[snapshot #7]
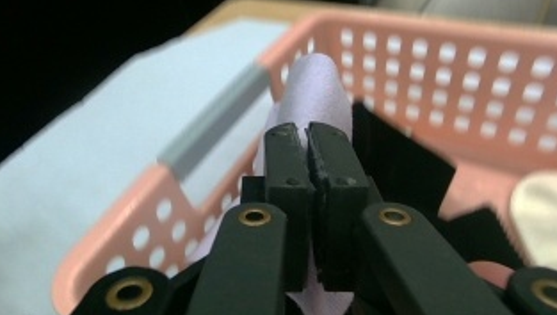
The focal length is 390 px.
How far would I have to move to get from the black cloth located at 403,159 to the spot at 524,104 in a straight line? About 7.2 centimetres, straight-line.
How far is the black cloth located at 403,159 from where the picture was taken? Roughly 20.4 centimetres from the viewpoint.
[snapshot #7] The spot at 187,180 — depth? About 27.8 centimetres from the camera.
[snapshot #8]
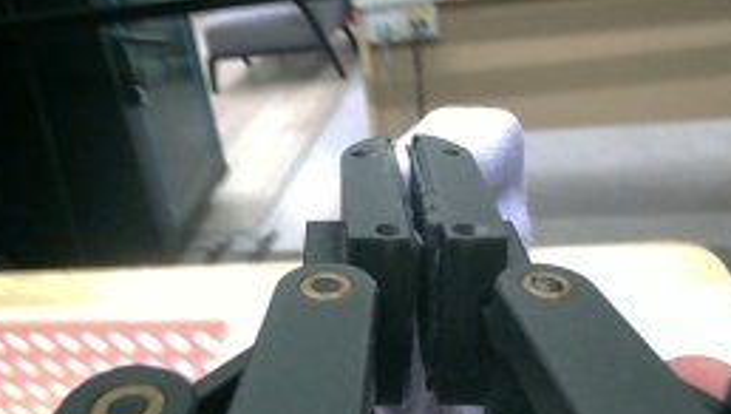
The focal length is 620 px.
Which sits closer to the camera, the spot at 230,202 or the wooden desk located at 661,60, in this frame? The wooden desk located at 661,60, I think.
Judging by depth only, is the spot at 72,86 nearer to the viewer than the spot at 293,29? yes
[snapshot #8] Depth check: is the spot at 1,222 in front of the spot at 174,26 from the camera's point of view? yes
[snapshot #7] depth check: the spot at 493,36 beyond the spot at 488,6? no
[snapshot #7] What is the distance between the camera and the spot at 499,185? Estimated at 22.4 centimetres.
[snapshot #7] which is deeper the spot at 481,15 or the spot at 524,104 I think the spot at 481,15.
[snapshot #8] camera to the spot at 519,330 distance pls About 6.6 centimetres from the camera.
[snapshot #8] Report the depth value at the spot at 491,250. I'd say 7.9 centimetres.
